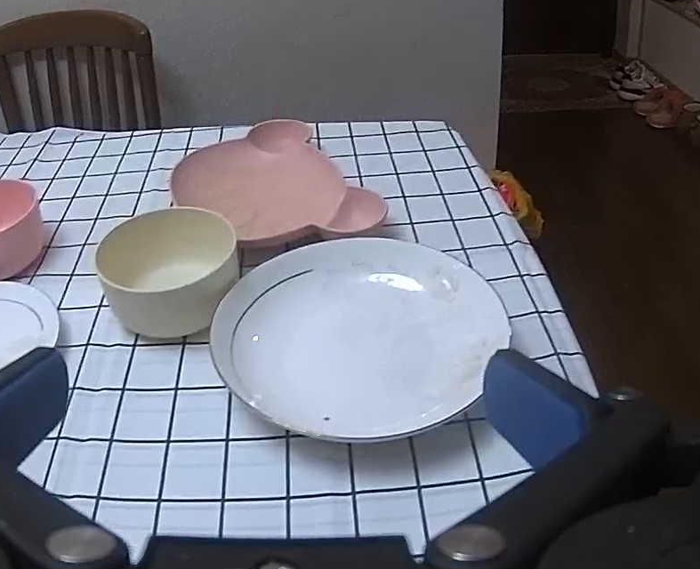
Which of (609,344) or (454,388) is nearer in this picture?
(454,388)

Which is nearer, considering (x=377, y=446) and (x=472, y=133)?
(x=377, y=446)

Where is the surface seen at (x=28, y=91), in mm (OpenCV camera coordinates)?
(-741, -436, 1350)

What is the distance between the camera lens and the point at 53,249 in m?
0.58

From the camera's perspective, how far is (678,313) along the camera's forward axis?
1.59 metres

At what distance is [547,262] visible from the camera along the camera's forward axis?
1.79m

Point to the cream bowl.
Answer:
(165,271)

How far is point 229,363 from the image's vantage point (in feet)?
1.43

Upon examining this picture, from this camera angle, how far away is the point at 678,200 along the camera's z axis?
2018mm

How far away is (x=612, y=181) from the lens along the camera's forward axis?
213.7 centimetres

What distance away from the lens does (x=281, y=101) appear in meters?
1.45

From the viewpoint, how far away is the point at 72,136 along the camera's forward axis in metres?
0.79

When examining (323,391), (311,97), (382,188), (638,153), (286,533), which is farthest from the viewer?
(638,153)

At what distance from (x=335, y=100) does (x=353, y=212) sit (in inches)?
36.89

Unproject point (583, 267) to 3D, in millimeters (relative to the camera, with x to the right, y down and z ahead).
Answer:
(654, -35, 1770)

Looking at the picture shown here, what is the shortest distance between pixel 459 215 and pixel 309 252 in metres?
0.17

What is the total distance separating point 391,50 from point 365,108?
0.501 feet

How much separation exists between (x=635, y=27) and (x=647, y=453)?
331.0 cm

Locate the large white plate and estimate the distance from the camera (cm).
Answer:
(360, 336), 48.6 cm
